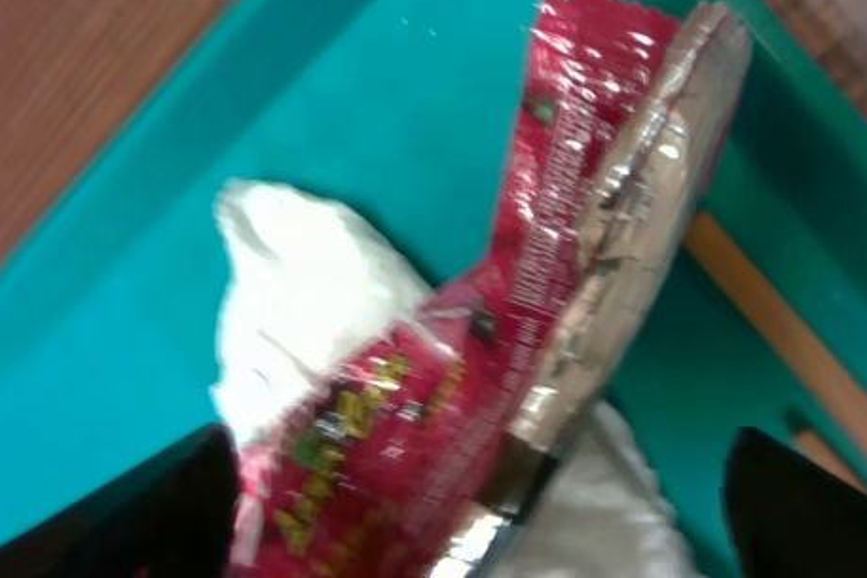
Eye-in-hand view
**Question:** Gripper vs the red snack wrapper located at (367,472) in the camera picture: move up or move down to point straight at it?
a. down b. up
**Answer:** a. down

**Question:** Do we move right or left to line up with the red snack wrapper located at (367,472)?
a. right b. left
**Answer:** b. left

**Question:** Project the fingertip-to-red snack wrapper located at (367,472) vector onto the approach axis: how long is it in inches?
**Answer:** 0.4 inches

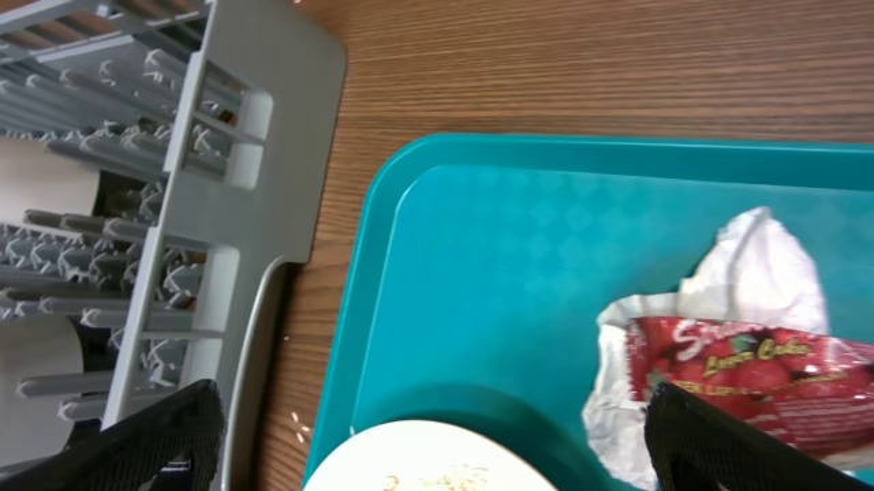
**Question:** Do we move right or left to line up with the red snack wrapper located at (784,377)?
a. right b. left
**Answer:** a. right

**Question:** Project the fingertip-to-red snack wrapper located at (784,377) vector onto the approach axis: how long is it?
a. 3.0 inches b. 2.0 inches
**Answer:** b. 2.0 inches

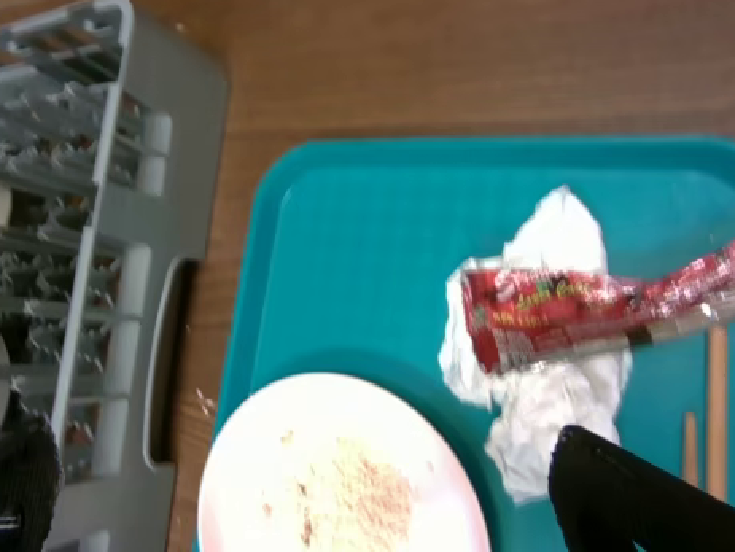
**Question:** Do we move right or left to line up with the white napkin located at (552,398)?
a. left b. right
**Answer:** b. right

**Question:** Project the fingertip-to-white napkin located at (552,398) vector onto the approach axis: how long is it?
a. 3.1 inches b. 8.5 inches c. 5.1 inches
**Answer:** c. 5.1 inches

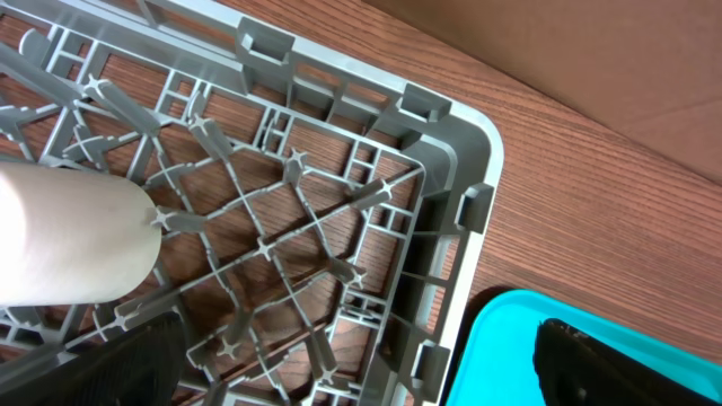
**Question:** Do we move right or left to line up with the square grey plastic dish rack located at (449,151)?
a. left b. right
**Answer:** b. right

**Question:** Project the fingertip-to-square grey plastic dish rack located at (449,151) vector onto the approach axis: how long is it?
a. 6.9 inches b. 13.0 inches
**Answer:** a. 6.9 inches

